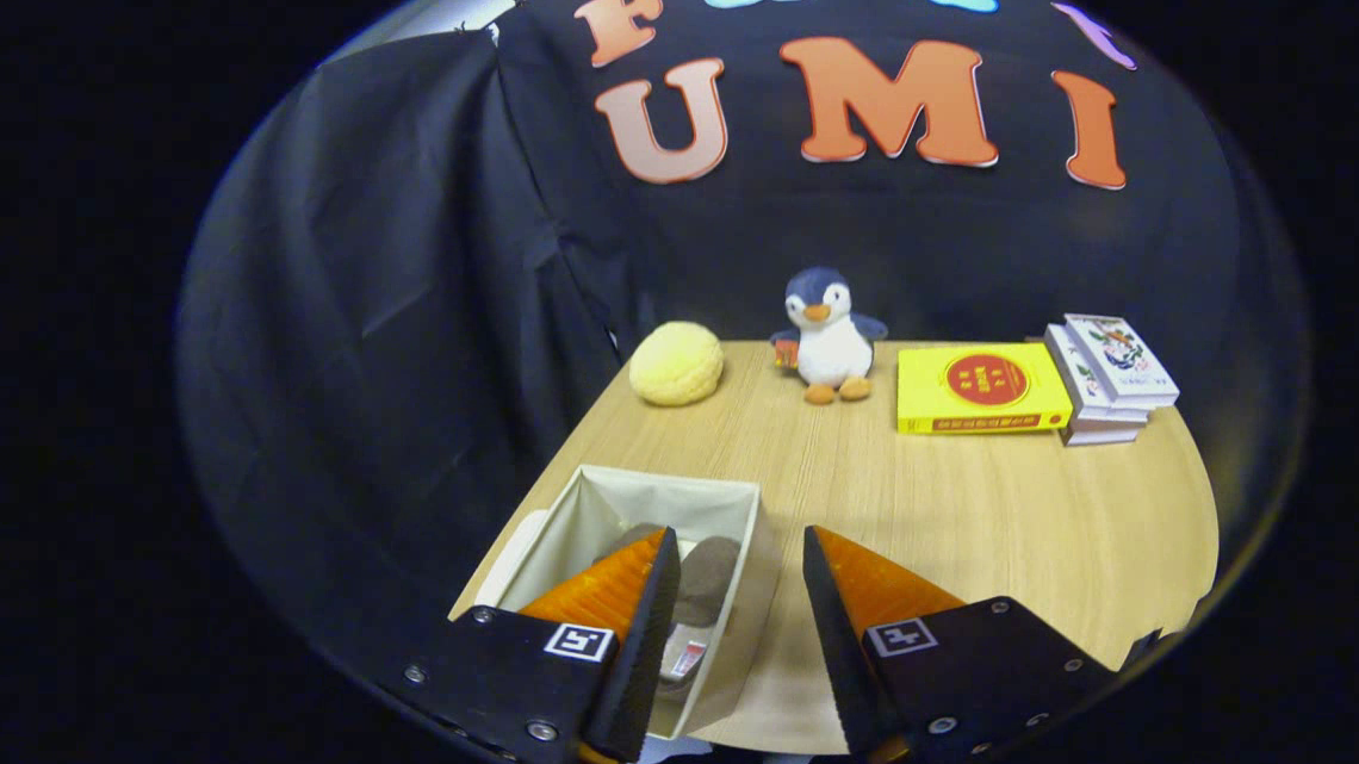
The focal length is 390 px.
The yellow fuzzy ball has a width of 16.3 cm.
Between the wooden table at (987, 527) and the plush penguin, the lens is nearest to the wooden table.
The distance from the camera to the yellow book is 48.7 cm.
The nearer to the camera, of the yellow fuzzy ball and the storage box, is the storage box.
